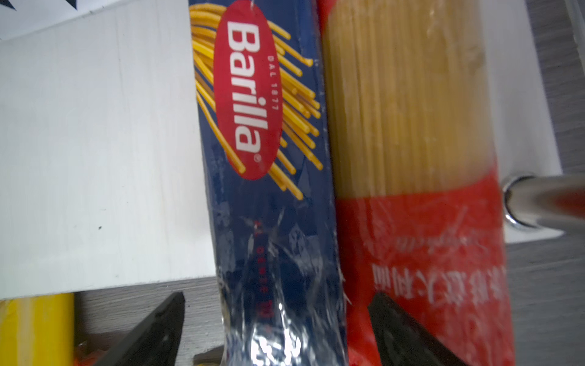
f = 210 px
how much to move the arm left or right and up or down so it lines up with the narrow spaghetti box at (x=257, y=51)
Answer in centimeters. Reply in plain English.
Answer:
0.9 cm to the left and 9.7 cm up, then it's aligned.
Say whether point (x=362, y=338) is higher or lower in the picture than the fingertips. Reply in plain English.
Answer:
Point (x=362, y=338) is lower in the picture.
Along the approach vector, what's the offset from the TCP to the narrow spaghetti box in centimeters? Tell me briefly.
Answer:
5.5 cm along the approach axis.
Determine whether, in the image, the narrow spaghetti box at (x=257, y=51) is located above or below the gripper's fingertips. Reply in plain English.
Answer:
The narrow spaghetti box at (x=257, y=51) appears above the gripper's fingertips in the image.
